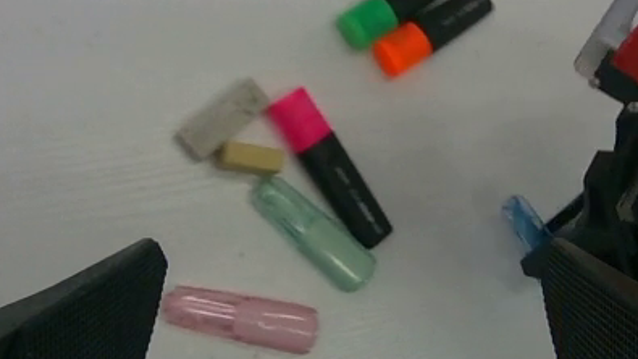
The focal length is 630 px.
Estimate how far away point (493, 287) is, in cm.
42.6
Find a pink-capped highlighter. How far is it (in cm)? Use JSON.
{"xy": [330, 167], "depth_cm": 36.9}
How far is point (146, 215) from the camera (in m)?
0.333
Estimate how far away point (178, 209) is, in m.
0.341
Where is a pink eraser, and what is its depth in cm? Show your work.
Position in the image: (239, 319)
Edges: (235, 340), (243, 295)
Size in pixels = √((243 - 235)² + (340 - 295)²) = 46 px
Actual size ≈ 2.4 cm
Distance from the camera = focal length · actual size / size in pixels = 630 · 2.4 / 46 = 32.9 cm
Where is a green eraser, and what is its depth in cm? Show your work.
Position in the image: (314, 235)
Edges: (258, 180), (366, 283)
Size in pixels = √((366 - 258)² + (283 - 180)²) = 149 px
Actual size ≈ 8.7 cm
Distance from the camera = focal length · actual size / size in pixels = 630 · 8.7 / 149 = 36.8 cm
